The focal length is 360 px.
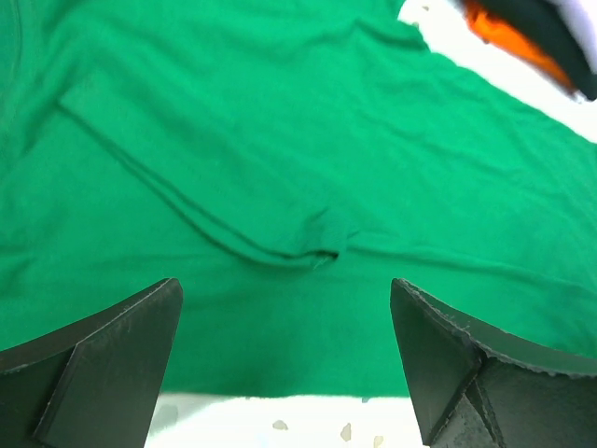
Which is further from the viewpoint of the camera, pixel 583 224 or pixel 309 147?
pixel 583 224

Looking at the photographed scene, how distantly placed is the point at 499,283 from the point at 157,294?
289 millimetres

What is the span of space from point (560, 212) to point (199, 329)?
1.286 ft

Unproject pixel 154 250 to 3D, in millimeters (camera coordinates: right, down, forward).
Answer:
(-77, 12, 186)

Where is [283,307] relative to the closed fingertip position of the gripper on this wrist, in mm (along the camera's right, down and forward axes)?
(-4, 23, 65)

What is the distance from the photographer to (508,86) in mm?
405

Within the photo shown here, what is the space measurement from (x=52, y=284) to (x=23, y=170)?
0.182ft

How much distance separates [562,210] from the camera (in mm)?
391

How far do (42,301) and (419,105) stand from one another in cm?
30.3

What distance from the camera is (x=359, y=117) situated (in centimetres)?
28.0

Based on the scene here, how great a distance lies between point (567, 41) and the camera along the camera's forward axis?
403mm

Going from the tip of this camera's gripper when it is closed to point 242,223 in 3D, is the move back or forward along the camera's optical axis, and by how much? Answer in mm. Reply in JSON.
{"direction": "forward", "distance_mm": 64}

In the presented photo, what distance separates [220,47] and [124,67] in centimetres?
6.3

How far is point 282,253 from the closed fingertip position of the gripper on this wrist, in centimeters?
7.2

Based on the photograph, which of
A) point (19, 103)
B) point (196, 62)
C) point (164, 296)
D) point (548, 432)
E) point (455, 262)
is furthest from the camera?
point (455, 262)

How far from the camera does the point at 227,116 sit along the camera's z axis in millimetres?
224

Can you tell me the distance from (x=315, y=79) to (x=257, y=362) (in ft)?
0.649

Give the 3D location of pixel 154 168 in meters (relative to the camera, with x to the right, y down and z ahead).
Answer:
(-0.081, -0.032, 0.196)

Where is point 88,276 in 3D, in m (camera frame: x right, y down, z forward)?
(-0.102, 0.023, 0.170)

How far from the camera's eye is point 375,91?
296 mm

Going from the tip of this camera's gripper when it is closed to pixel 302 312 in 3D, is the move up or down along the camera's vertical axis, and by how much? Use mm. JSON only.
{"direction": "down", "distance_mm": 27}

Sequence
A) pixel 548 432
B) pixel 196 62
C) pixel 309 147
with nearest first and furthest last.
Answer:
1. pixel 548 432
2. pixel 196 62
3. pixel 309 147

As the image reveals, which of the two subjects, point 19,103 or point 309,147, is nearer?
point 19,103

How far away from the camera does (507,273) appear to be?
31.9 cm

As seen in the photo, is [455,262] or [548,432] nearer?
[548,432]

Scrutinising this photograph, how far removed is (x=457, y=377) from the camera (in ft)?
0.283

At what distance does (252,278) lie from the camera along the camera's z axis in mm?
208
